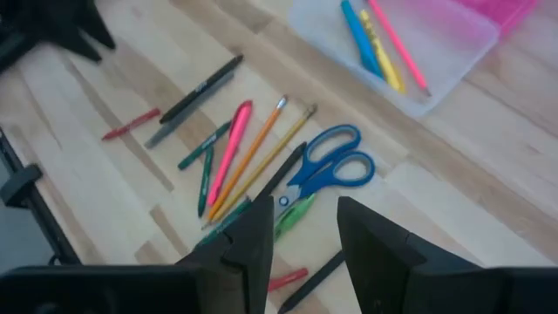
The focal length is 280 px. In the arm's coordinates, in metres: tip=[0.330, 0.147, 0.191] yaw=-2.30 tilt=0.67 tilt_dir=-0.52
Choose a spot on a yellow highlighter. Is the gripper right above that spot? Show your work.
Yellow highlighter: pixel (392, 75)
Going straight down, the gripper lands at: (320, 230)
Gap right in the picture ≈ 0.091 m
Gap up in the picture ≈ 0.177 m
Picture right, in the arm's axes = (cos(yaw), sin(yaw)) = (cos(-2.30), sin(-2.30)) = (-0.666, -0.746)
Picture up, in the arm's axes = (-sin(yaw), cos(yaw)) = (0.746, -0.666)
Move = gap right × picture right + gap up × picture up = 0.091 × (-0.666, -0.746) + 0.177 × (0.746, -0.666) = (0.071, -0.186) m
Target = tip + move = (0.330, 0.147) + (0.071, -0.186) = (0.401, -0.039) m
Length of the move = √(0.071² + (-0.186)²) = 0.199 m
Lined up (within 0.02 m)? 0.199 ≥ 0.02, so no
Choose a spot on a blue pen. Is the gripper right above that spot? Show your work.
Blue pen: pixel (370, 64)
Going straight down, the gripper lands at: (320, 230)
Gap right in the picture ≈ 0.068 m
Gap up in the picture ≈ 0.195 m
Picture right, in the arm's axes = (cos(yaw), sin(yaw)) = (cos(-2.30), sin(-2.30)) = (-0.666, -0.746)
Picture up, in the arm's axes = (-sin(yaw), cos(yaw)) = (0.746, -0.666)
Move = gap right × picture right + gap up × picture up = 0.068 × (-0.666, -0.746) + 0.195 × (0.746, -0.666) = (0.100, -0.181) m
Target = tip + move = (0.330, 0.147) + (0.100, -0.181) = (0.430, -0.034) m
Length of the move = √(0.100² + (-0.181)²) = 0.207 m
Lined up (within 0.02 m)? 0.207 ≥ 0.02, so no
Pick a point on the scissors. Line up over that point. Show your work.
Scissors: pixel (315, 177)
Going straight down, the gripper lands at: (320, 230)
Gap right in the picture ≈ -0.004 m
Gap up in the picture ≈ 0.058 m
Picture right, in the arm's axes = (cos(yaw), sin(yaw)) = (cos(-2.30), sin(-2.30)) = (-0.666, -0.746)
Picture up, in the arm's axes = (-sin(yaw), cos(yaw)) = (0.746, -0.666)
Move = gap right × picture right + gap up × picture up = -0.004 × (-0.666, -0.746) + 0.058 × (0.746, -0.666) = (0.046, -0.036) m
Target = tip + move = (0.330, 0.147) + (0.046, -0.036) = (0.376, 0.111) m
Length of the move = √(0.046² + (-0.036)²) = 0.058 m
Already lined up (within 0.02 m)? 0.058 ≥ 0.02, so no
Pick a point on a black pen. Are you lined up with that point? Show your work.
Black pen: pixel (229, 66)
Going straight down, the gripper lands at: (320, 230)
Gap right in the picture ≈ -0.115 m
Gap up in the picture ≈ 0.217 m
Picture right, in the arm's axes = (cos(yaw), sin(yaw)) = (cos(-2.30), sin(-2.30)) = (-0.666, -0.746)
Picture up, in the arm's axes = (-sin(yaw), cos(yaw)) = (0.746, -0.666)
Move = gap right × picture right + gap up × picture up = -0.115 × (-0.666, -0.746) + 0.217 × (0.746, -0.666) = (0.238, -0.059) m
Target = tip + move = (0.330, 0.147) + (0.238, -0.059) = (0.568, 0.088) m
Length of the move = √(0.238² + (-0.059)²) = 0.245 m
Lined up (within 0.02 m)? 0.245 ≥ 0.02, so no
